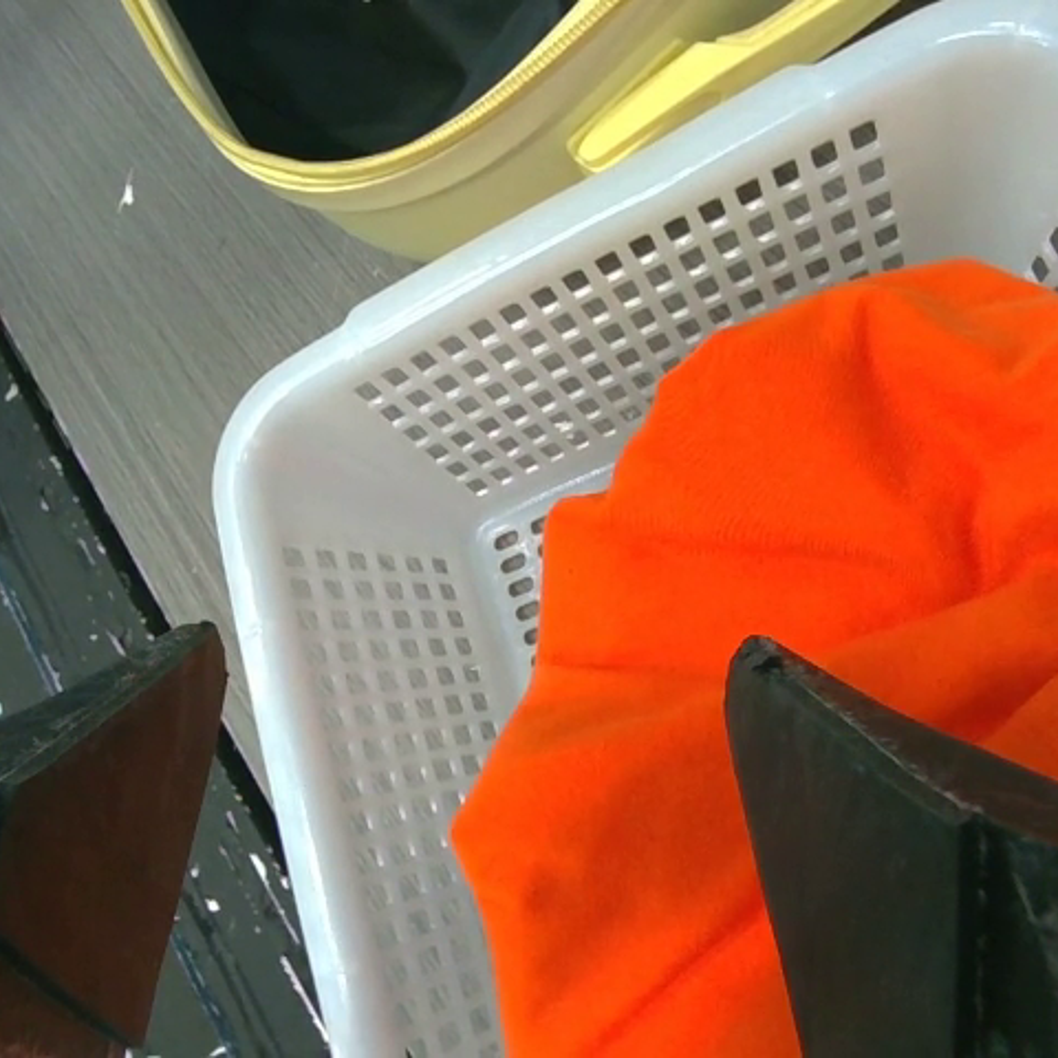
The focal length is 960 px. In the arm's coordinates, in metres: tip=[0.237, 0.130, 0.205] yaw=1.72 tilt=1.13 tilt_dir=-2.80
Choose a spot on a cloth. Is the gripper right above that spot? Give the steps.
Cloth: at (944, 486)
Going straight down, the gripper lands at: (621, 688)
Offset right in the picture ≈ 0.075 m
Offset up in the picture ≈ 0.040 m
Picture right, in the arm's axes = (cos(yaw), sin(yaw)) = (cos(1.72), sin(1.72)) = (-0.149, 0.989)
Picture up, in the arm's axes = (-sin(yaw), cos(yaw)) = (-0.989, -0.149)
Move = offset right × picture right + offset up × picture up = 0.075 × (-0.149, 0.989) + 0.040 × (-0.989, -0.149) = (-0.051, 0.068) m
Target = tip + move = (0.237, 0.130) + (-0.051, 0.068) = (0.186, 0.198) m
Distance to move = √((-0.051)² + 0.068²) = 0.085 m
Lined up (within 0.02 m)? 0.085 ≥ 0.02, so no
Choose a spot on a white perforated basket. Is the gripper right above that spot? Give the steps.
White perforated basket: at (997, 137)
Going straight down, the gripper lands at: (621, 688)
Offset right in the picture ≈ 0.098 m
Offset up in the picture ≈ 0.133 m
Picture right, in the arm's axes = (cos(yaw), sin(yaw)) = (cos(1.72), sin(1.72)) = (-0.149, 0.989)
Picture up, in the arm's axes = (-sin(yaw), cos(yaw)) = (-0.989, -0.149)
Move = offset right × picture right + offset up × picture up = 0.098 × (-0.149, 0.989) + 0.133 × (-0.989, -0.149) = (-0.146, 0.077) m
Target = tip + move = (0.237, 0.130) + (-0.146, 0.077) = (0.091, 0.207) m
Distance to move = √((-0.146)² + 0.077²) = 0.165 m
Lined up (within 0.02 m)? 0.165 ≥ 0.02, so no
